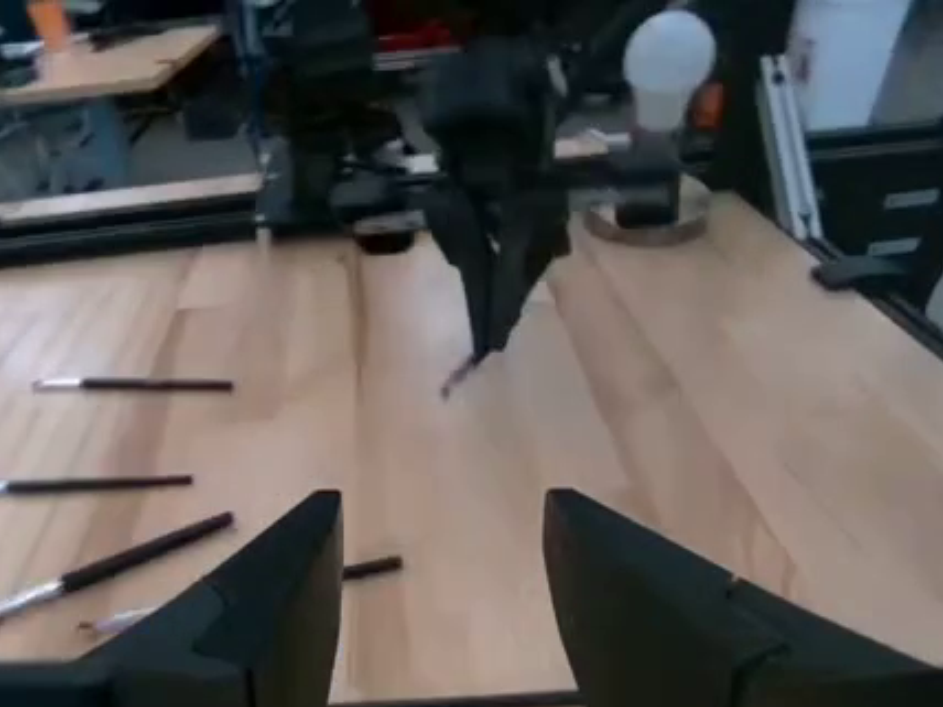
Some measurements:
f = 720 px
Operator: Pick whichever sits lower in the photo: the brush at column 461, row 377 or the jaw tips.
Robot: The jaw tips.
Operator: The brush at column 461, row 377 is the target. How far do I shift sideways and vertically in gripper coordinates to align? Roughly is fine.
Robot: Right by 4 cm and down by 8 cm.
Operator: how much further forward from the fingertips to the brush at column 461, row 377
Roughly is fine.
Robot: 32 cm.
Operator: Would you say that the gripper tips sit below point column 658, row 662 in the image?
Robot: No.
